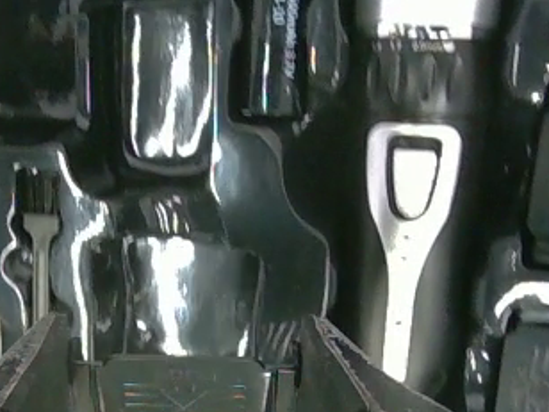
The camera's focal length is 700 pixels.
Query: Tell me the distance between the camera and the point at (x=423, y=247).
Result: Approx. 0.194 m.
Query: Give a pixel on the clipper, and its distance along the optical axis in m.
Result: (x=425, y=75), 0.188 m
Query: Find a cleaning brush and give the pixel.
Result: (x=38, y=254)
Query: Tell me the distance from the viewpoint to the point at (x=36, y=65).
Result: Approx. 0.242 m.
